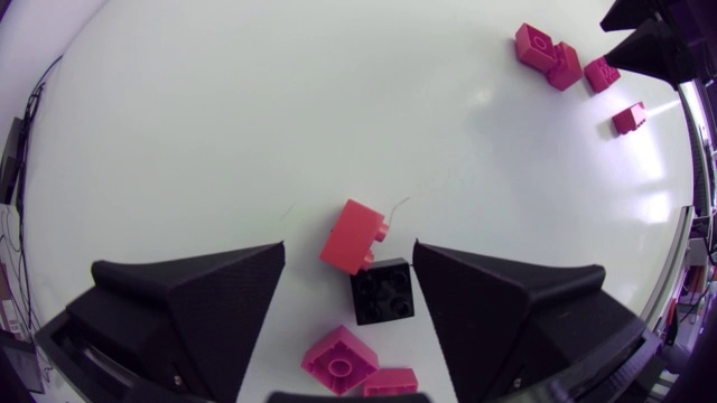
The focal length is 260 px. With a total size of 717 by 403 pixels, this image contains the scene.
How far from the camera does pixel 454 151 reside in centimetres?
15.1

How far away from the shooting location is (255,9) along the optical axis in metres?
0.176

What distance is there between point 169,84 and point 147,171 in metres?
0.077

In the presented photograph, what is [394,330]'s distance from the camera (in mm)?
135

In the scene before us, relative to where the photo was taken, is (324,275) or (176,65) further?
(176,65)

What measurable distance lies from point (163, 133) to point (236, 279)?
154mm

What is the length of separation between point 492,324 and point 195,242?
0.558 feet

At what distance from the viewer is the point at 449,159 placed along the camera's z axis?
5.91 inches

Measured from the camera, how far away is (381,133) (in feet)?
0.505

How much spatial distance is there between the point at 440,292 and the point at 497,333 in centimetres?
3.4

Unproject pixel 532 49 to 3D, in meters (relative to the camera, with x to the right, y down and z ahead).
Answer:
(0.145, -0.103, 0.138)

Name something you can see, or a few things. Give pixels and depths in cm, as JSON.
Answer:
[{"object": "small red brick", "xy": [355, 236], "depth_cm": 11.5}, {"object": "black brick", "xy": [384, 293], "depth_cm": 12.0}]

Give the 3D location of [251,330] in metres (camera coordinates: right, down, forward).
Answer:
(-0.037, 0.058, 0.082)

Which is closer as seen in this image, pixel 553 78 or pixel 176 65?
pixel 553 78

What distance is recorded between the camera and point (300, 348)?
0.135 metres

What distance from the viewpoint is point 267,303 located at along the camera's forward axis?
0.097 meters

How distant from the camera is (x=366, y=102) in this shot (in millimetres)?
157
